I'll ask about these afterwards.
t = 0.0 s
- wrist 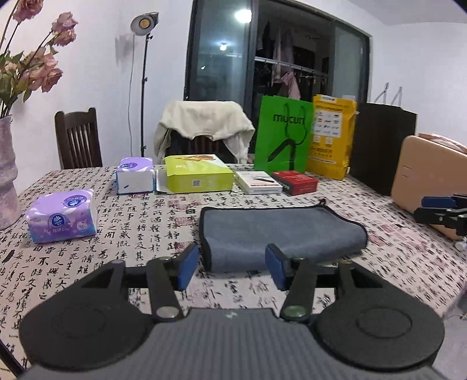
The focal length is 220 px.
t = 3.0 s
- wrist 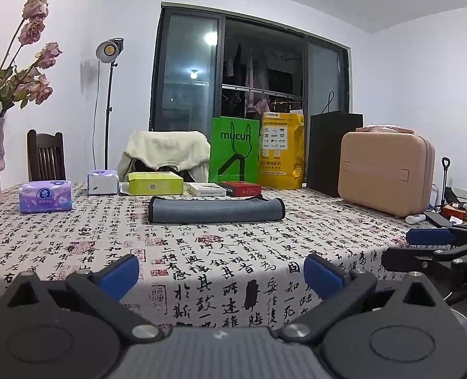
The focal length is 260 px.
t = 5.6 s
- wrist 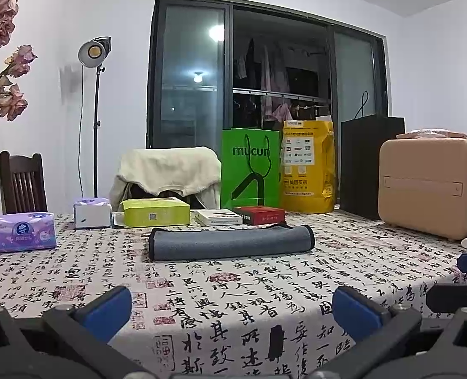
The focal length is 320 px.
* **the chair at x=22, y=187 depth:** 1128 millimeters
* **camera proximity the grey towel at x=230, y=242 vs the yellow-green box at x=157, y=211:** The grey towel
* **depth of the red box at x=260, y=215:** 827 millimeters
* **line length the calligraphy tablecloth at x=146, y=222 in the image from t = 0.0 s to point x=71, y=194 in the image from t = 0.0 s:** 163 millimeters
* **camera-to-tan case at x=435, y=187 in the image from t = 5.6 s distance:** 631 millimeters
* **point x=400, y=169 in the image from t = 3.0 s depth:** 605 millimeters
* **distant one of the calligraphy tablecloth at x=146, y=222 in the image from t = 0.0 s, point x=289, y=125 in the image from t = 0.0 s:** Point x=289, y=125 in the image from t = 0.0 s
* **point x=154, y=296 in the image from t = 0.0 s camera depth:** 66 millimeters
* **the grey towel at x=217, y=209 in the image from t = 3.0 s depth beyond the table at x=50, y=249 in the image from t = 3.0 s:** 219 millimeters
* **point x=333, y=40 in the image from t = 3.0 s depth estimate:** 2711 millimeters
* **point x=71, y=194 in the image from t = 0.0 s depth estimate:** 331 millimeters
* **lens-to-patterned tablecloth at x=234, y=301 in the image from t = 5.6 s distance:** 352 millimeters
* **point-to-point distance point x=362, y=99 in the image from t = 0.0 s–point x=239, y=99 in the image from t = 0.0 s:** 1776 millimeters
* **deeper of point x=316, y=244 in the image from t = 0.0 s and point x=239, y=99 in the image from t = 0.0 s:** Point x=239, y=99 in the image from t = 0.0 s
